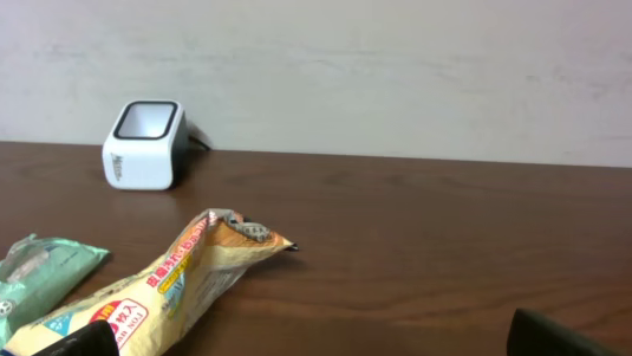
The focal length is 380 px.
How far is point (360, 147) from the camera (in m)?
0.602
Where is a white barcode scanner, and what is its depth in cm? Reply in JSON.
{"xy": [147, 141], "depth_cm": 47.6}
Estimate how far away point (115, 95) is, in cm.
58.6
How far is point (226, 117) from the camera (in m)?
0.592
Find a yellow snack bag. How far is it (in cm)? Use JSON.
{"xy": [151, 305], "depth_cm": 23.5}
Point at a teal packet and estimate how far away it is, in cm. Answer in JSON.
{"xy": [13, 293], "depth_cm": 28.8}
